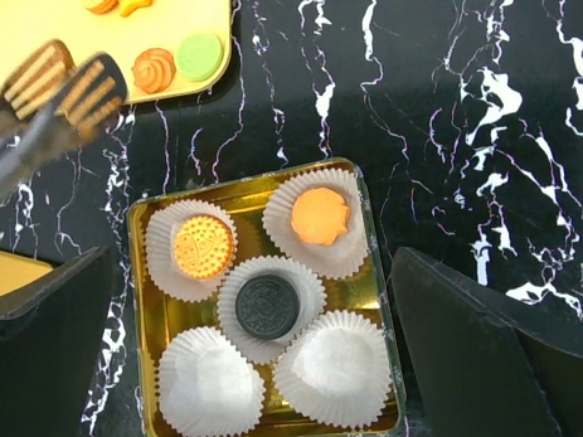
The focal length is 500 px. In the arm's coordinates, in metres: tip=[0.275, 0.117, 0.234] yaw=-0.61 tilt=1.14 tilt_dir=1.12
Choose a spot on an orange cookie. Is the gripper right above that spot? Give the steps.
Orange cookie: pixel (320, 213)
Where the gripper would land: (353, 294)
Error right in the picture ≈ -0.018 m
Error up in the picture ≈ 0.056 m
Picture right, in the arm's axes = (cos(yaw), sin(yaw)) = (cos(-0.61), sin(-0.61)) = (0.820, -0.573)
Picture up, in the arm's axes = (-sin(yaw), cos(yaw)) = (0.573, 0.820)
Move = error right * picture right + error up * picture up = -0.018 * (0.820, -0.573) + 0.056 * (0.573, 0.820) = (0.017, 0.056) m
Target = tip + move = (0.275, 0.117) + (0.017, 0.056) = (0.292, 0.173) m
Distance to move = sqrt(0.017^2 + 0.056^2) = 0.059 m
Lined up (within 0.02 m)? 0.059 >= 0.02, so no
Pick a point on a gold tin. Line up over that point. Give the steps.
Gold tin: pixel (164, 316)
Where the gripper would land: (353, 294)
Error right in the picture ≈ -0.140 m
Error up in the picture ≈ -0.014 m
Picture right, in the arm's axes = (cos(yaw), sin(yaw)) = (cos(-0.61), sin(-0.61)) = (0.820, -0.573)
Picture up, in the arm's axes = (-sin(yaw), cos(yaw)) = (0.573, 0.820)
Move = error right * picture right + error up * picture up = -0.140 * (0.820, -0.573) + (-0.014) * (0.573, 0.820) = (-0.123, 0.069) m
Target = tip + move = (0.275, 0.117) + (-0.123, 0.069) = (0.152, 0.186) m
Distance to move = sqrt((-0.123)^2 + 0.069^2) = 0.141 m
Already lined up (within 0.02 m)? 0.141 >= 0.02, so no
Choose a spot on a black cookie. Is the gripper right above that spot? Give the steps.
Black cookie: pixel (267, 301)
Where the gripper would land: (353, 294)
Error right in the picture ≈ -0.060 m
Error up in the picture ≈ -0.004 m
Picture right, in the arm's axes = (cos(yaw), sin(yaw)) = (cos(-0.61), sin(-0.61)) = (0.820, -0.573)
Picture up, in the arm's axes = (-sin(yaw), cos(yaw)) = (0.573, 0.820)
Move = error right * picture right + error up * picture up = -0.060 * (0.820, -0.573) + (-0.004) * (0.573, 0.820) = (-0.051, 0.031) m
Target = tip + move = (0.275, 0.117) + (-0.051, 0.031) = (0.224, 0.148) m
Distance to move = sqrt((-0.051)^2 + 0.031^2) = 0.060 m
Lined up (within 0.02 m)? 0.060 >= 0.02, so no
